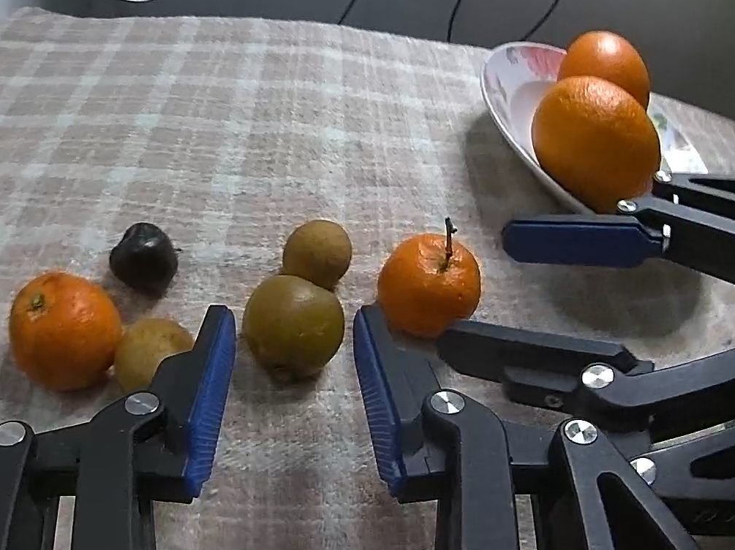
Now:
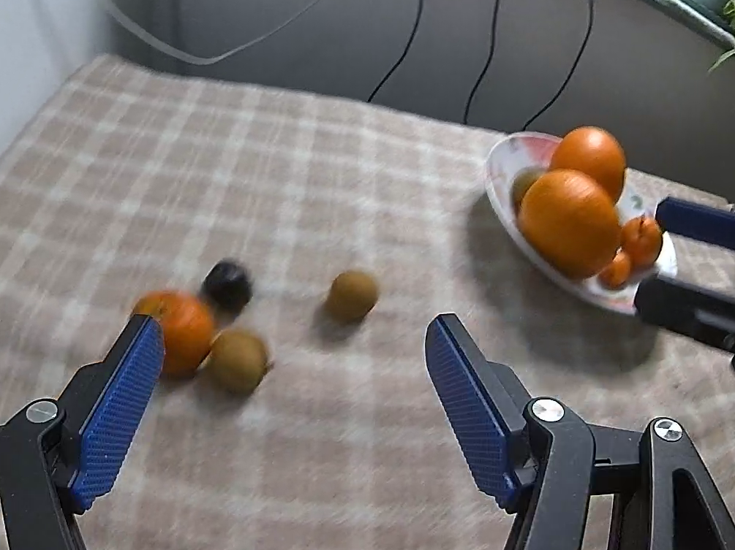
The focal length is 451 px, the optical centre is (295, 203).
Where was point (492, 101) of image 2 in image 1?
[478, 19]
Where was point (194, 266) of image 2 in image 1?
[105, 236]
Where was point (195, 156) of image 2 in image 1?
[117, 100]
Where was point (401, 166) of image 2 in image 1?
[375, 89]
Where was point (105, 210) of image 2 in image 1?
[7, 178]
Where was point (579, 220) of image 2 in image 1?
[615, 134]
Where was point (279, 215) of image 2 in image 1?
[217, 160]
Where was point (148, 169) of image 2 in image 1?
[61, 121]
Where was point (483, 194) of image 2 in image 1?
[482, 114]
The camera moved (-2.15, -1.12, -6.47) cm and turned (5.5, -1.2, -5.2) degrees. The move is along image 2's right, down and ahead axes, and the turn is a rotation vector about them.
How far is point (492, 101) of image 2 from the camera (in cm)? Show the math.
Same point in image 1: (478, 19)
Lens distortion: too large to triangulate
Depth ~ 50.9 cm
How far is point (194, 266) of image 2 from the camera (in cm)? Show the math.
Same point in image 1: (105, 236)
Lens distortion: too large to triangulate
Depth ~ 23.9 cm
